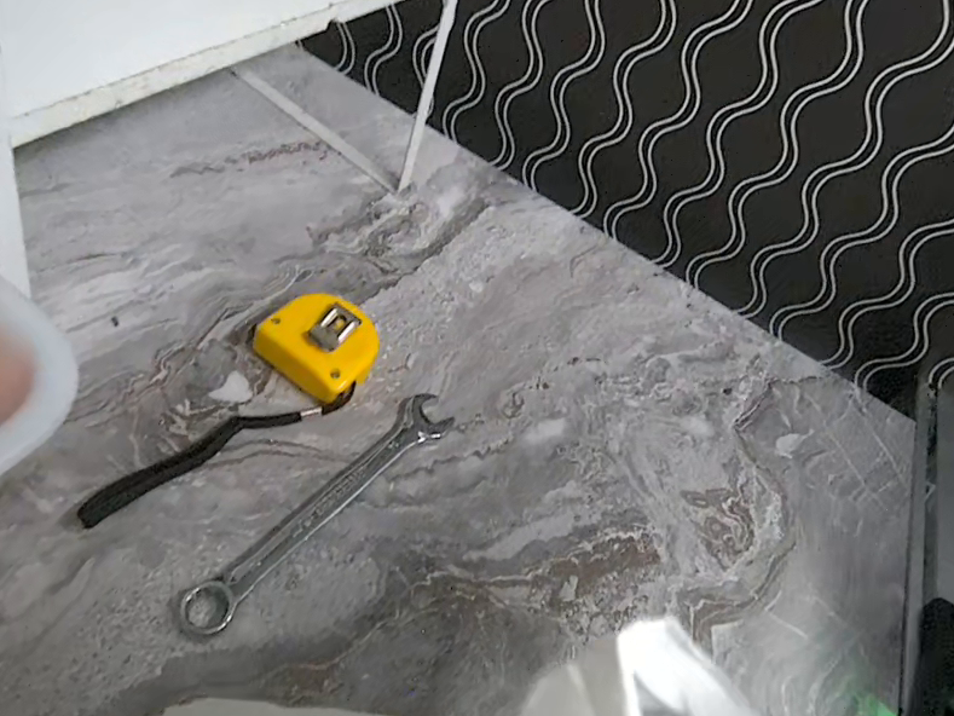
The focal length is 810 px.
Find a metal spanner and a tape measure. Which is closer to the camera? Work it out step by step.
Metal spanner: pixel (206, 607), depth: about 35.7 cm
Tape measure: pixel (318, 340), depth: about 44.3 cm
Compare the depths: 35.7 < 44.3
Closer: metal spanner
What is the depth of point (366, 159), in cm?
59.7
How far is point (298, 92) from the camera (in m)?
0.620
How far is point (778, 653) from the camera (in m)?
0.447
